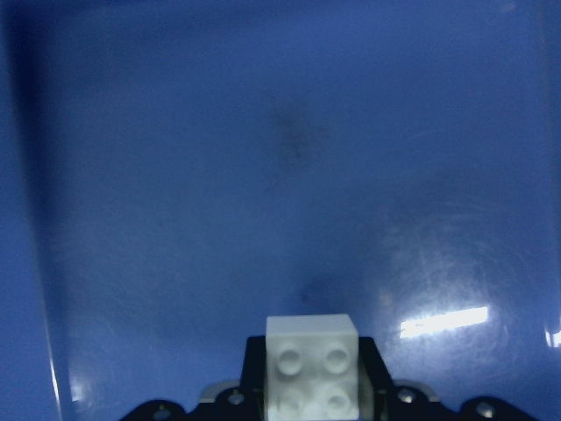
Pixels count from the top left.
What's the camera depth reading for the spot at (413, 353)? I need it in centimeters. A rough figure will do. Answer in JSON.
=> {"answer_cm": 17}
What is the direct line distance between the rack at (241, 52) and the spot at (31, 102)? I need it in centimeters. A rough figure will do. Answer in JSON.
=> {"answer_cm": null}
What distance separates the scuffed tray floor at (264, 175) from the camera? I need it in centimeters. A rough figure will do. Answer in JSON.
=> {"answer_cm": 17}
